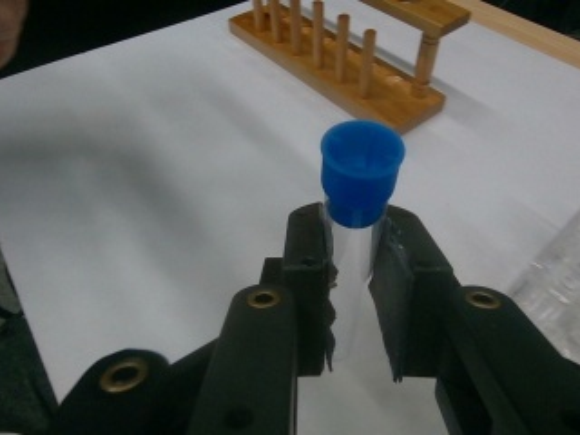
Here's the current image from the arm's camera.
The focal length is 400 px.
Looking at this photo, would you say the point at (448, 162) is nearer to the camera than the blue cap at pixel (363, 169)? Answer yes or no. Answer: No
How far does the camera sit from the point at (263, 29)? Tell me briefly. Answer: Roughly 15.9 in.
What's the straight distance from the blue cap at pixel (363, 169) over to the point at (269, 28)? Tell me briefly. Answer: Approximately 15.5 in.
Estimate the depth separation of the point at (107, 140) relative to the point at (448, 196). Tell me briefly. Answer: Roughly 2.1 in.
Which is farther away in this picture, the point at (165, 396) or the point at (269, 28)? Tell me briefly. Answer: The point at (269, 28) sits farther back.
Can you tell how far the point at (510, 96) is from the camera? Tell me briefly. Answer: Estimated at 13.8 in.
